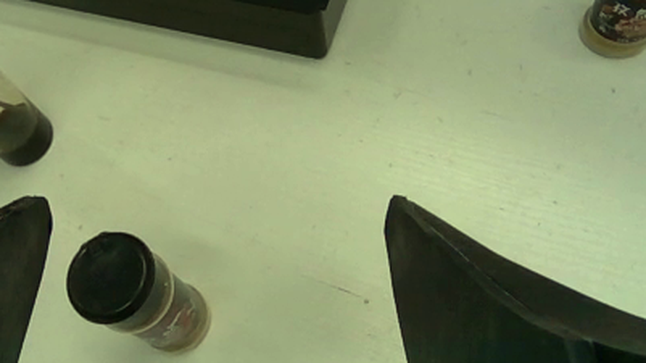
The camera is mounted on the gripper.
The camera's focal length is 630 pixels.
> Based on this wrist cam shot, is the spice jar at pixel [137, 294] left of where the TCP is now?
yes
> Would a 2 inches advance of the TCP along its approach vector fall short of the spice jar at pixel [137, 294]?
no
